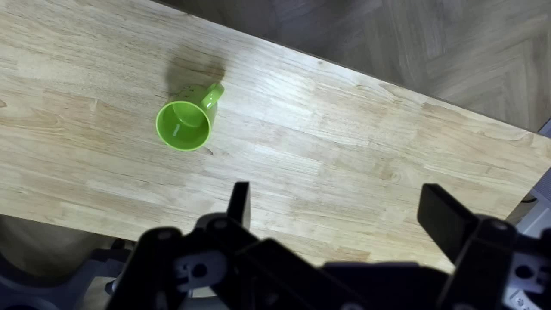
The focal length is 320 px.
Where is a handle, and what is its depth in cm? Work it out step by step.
Pixel: (215, 91)
Opposite edges: (203, 106), (220, 84)
Size in pixels = sqrt((220 - 203)^2 + (106 - 84)^2) = 28 px
Actual size ≈ 4.6 cm
Depth = focal length * actual size / size in pixels = 320 * 4.6 / 28 = 52.6 cm
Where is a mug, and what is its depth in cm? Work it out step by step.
Pixel: (186, 115)
Opposite edges: (176, 149), (196, 84)
Size in pixels = sqrt((196 - 176)^2 + (149 - 84)^2) = 68 px
Actual size ≈ 11.6 cm
Depth = focal length * actual size / size in pixels = 320 * 11.6 / 68 = 54.6 cm
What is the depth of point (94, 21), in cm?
50.5
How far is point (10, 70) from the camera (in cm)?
53.6
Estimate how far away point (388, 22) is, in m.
1.17
